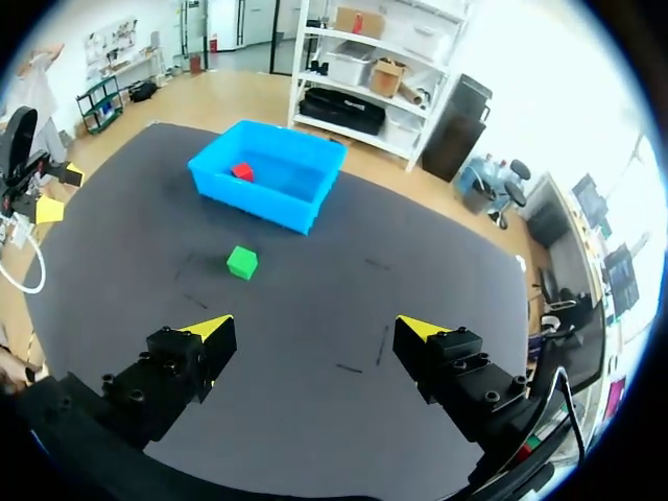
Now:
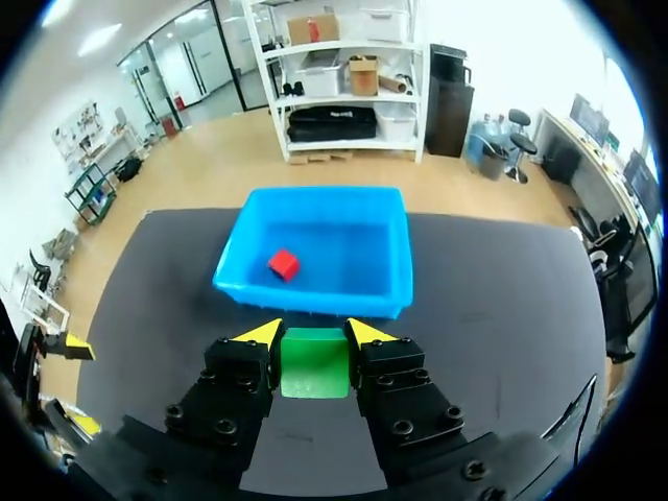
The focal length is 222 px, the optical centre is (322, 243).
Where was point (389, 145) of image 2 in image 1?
[386, 147]
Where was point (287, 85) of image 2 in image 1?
[316, 62]
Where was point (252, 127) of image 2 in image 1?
[270, 90]
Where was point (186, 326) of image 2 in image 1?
[153, 201]
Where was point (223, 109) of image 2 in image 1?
[252, 64]
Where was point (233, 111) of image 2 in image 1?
[260, 69]
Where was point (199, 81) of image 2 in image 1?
[240, 32]
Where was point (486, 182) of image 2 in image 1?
[465, 211]
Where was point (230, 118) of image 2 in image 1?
[254, 75]
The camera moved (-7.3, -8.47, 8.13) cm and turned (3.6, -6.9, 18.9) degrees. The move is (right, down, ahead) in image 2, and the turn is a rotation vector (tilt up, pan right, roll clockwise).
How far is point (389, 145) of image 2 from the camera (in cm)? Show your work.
In image 1: (386, 147)
Lens distortion: too large to triangulate
Depth ≈ 153.4 cm
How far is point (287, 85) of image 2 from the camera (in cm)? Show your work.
In image 1: (316, 62)
Lens distortion: too large to triangulate
Depth ≈ 135.2 cm
